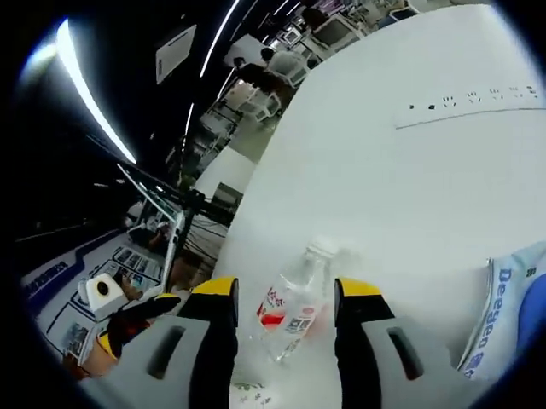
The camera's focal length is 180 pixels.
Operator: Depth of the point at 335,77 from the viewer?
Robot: 44 cm
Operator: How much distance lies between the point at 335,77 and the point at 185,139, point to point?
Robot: 531 cm
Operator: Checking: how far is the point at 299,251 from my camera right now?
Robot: 25 cm
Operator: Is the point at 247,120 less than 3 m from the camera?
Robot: no
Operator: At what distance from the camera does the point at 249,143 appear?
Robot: 414 cm
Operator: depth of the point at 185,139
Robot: 458 cm
